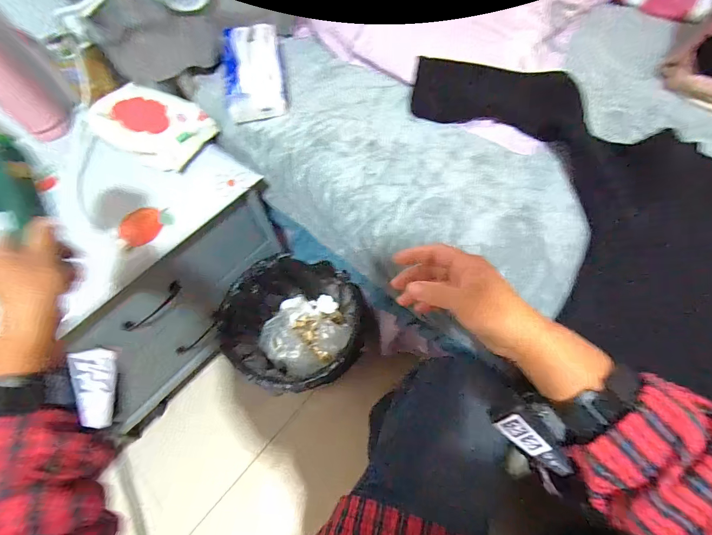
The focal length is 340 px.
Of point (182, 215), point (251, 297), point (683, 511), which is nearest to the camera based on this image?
point (683, 511)

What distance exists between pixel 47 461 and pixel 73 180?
467 mm

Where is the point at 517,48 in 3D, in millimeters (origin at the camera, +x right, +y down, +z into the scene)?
(264, -358, 561)

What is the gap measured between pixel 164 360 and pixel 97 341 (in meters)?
0.166

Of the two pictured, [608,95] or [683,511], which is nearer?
[683,511]

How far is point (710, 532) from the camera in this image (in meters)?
0.200

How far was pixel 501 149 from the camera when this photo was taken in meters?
0.507

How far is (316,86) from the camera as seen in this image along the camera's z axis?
57.0cm

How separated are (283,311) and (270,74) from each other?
1.554 ft

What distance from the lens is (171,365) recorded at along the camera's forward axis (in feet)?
2.314

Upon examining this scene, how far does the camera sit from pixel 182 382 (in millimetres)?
772

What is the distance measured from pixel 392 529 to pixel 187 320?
20.12 inches

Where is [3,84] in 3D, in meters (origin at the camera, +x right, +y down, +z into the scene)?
(-0.580, -0.301, 0.565)

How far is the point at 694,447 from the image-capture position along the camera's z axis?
0.701 feet

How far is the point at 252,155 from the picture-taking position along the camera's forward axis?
1.851 feet

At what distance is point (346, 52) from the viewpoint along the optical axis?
23.56 inches

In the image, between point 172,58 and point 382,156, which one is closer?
point 382,156

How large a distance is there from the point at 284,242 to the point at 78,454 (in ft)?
1.645

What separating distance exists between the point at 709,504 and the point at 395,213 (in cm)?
37.7

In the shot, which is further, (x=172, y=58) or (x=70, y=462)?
(x=172, y=58)

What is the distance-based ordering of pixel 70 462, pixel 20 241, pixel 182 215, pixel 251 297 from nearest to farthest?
pixel 70 462, pixel 20 241, pixel 182 215, pixel 251 297

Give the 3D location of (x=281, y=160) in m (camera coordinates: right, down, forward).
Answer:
(-0.118, -0.169, 0.544)

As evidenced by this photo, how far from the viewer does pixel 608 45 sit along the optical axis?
59.5 cm
